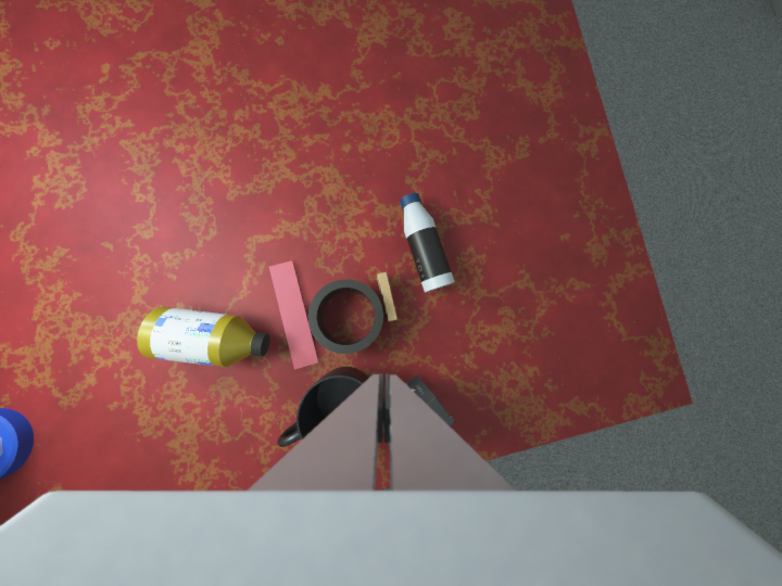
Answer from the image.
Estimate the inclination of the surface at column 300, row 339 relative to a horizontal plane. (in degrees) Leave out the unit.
0

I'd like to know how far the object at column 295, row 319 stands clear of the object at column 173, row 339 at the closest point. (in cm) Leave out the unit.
2.3

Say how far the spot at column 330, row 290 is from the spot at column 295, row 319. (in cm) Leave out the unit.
7.9

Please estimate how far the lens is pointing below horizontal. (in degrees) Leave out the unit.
83

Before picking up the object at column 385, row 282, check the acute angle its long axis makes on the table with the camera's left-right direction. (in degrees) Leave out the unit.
77

